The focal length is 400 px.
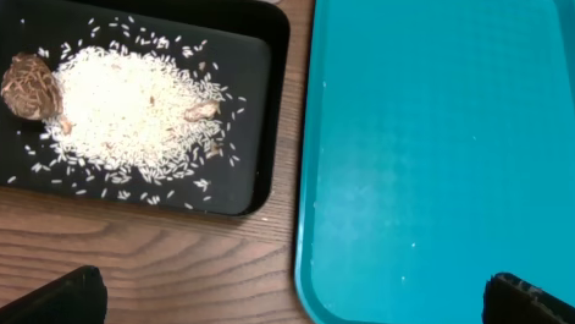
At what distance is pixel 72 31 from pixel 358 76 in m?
0.255

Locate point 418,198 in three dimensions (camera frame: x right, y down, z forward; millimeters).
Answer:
(115, 32, 346)

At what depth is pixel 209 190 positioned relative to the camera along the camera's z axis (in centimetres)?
31.8

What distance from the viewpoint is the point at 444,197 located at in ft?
1.150

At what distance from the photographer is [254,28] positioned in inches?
13.97

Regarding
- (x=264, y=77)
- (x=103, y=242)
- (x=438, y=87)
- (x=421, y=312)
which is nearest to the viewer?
(x=103, y=242)

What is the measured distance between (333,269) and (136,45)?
0.826 ft

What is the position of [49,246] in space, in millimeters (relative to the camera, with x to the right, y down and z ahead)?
(-171, 60, 289)

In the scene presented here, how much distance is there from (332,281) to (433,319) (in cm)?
8.8

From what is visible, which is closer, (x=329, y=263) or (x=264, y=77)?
(x=329, y=263)

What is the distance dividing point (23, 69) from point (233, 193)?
0.177 metres

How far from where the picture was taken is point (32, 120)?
309 millimetres

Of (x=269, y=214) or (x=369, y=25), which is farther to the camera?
(x=369, y=25)

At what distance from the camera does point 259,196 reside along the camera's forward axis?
0.311m

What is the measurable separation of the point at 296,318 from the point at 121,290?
129 millimetres

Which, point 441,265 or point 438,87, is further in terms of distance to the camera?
point 438,87

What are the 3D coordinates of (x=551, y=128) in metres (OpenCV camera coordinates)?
(0.268, -0.033, 0.393)

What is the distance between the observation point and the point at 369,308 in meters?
0.312

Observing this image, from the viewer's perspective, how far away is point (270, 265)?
312 mm

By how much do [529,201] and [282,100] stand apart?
0.813 feet

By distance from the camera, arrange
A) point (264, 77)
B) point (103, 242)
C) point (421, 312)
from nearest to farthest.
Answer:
point (103, 242), point (421, 312), point (264, 77)

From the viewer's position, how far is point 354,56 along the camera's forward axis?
1.238 feet

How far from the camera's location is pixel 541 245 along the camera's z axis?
354 millimetres
